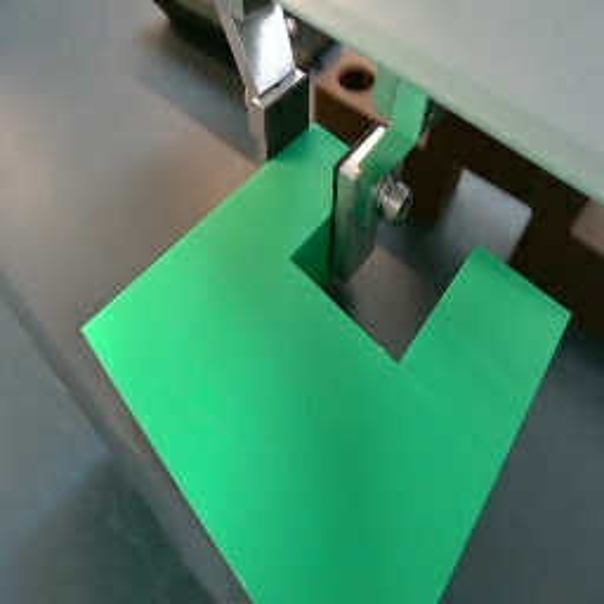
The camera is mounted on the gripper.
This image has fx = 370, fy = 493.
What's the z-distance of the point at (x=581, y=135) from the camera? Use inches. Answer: 2.3 in or so.
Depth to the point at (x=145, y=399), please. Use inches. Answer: About 4.0 in.
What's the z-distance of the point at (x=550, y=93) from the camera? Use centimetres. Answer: Roughly 5.8 cm.
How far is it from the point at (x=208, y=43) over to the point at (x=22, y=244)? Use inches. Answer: It's about 6.2 in.
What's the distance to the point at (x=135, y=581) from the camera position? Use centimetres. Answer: Maybe 10.0 cm.
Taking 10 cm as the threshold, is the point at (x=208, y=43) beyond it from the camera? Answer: yes
